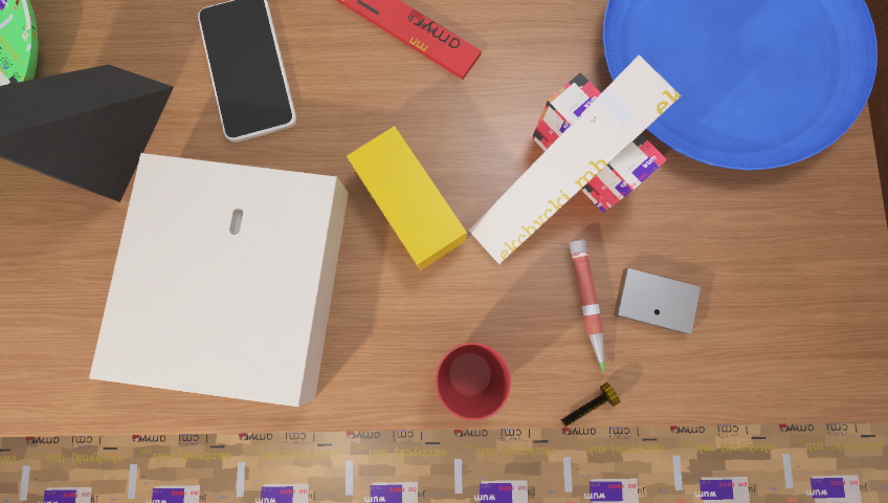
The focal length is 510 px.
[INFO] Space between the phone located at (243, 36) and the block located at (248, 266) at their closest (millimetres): 34
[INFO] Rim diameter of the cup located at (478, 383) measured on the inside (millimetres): 54
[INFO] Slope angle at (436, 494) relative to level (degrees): 0
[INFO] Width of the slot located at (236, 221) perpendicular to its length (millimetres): 9
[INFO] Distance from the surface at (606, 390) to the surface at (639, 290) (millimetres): 90
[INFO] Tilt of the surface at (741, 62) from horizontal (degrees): 0
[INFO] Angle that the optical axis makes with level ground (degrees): 81
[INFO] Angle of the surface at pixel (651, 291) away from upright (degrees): 90
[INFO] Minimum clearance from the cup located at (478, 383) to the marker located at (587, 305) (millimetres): 84
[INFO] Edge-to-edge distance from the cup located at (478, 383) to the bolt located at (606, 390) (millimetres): 61
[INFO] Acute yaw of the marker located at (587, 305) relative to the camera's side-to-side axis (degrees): 81
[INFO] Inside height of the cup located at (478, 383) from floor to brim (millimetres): 62
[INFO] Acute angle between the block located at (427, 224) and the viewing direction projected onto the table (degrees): 29
